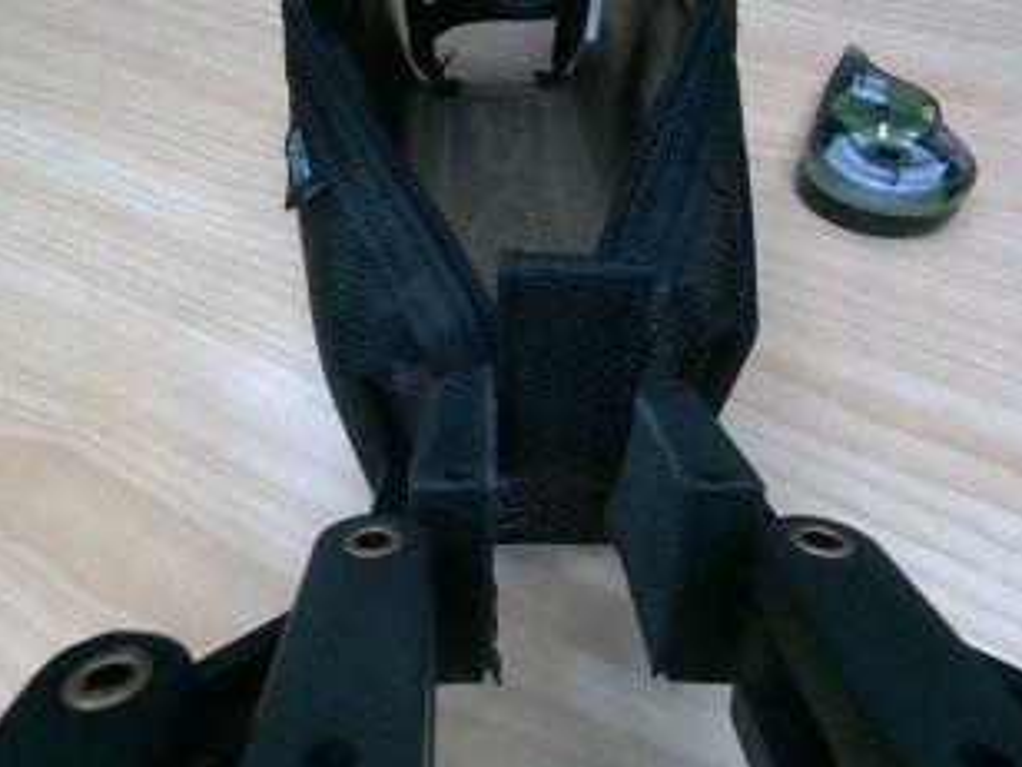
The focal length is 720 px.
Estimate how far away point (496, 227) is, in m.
0.216
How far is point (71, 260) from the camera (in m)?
0.214
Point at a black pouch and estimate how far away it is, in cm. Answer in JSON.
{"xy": [522, 197], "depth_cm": 22.5}
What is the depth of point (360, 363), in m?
0.097
